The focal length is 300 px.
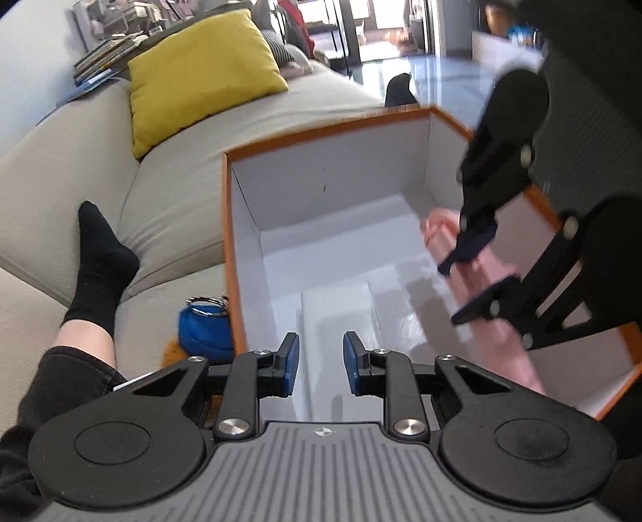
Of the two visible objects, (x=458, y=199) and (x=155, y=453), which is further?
(x=458, y=199)

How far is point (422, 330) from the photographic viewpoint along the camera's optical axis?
229mm

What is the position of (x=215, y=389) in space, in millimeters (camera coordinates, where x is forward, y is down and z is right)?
(91, 38, -36)

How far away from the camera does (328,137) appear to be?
0.264 meters

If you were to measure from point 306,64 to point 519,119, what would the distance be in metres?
1.009

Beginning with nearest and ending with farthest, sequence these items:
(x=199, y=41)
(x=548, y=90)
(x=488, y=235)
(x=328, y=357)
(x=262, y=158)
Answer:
(x=548, y=90) < (x=488, y=235) < (x=328, y=357) < (x=262, y=158) < (x=199, y=41)

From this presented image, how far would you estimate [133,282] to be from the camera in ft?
1.062

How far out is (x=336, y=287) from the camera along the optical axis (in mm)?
266

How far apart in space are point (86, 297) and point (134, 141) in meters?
0.553

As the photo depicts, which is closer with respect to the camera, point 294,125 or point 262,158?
point 262,158

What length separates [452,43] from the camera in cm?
203.8

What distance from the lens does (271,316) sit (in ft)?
0.832

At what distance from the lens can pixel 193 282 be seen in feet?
0.989

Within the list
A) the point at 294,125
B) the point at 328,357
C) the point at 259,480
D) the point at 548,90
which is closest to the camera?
the point at 259,480

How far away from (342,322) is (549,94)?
208mm

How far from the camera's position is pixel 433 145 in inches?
11.12

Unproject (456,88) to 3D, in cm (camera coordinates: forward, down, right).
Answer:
(162.9, -125.2, 89.1)

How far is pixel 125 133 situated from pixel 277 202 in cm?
66.8

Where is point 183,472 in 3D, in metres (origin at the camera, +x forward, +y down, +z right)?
(0.043, 0.037, -0.026)

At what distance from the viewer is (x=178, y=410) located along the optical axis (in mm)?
62

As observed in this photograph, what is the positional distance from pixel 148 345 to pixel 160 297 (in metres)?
0.059

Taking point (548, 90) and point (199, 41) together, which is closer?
point (548, 90)

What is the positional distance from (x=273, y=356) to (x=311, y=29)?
2314mm
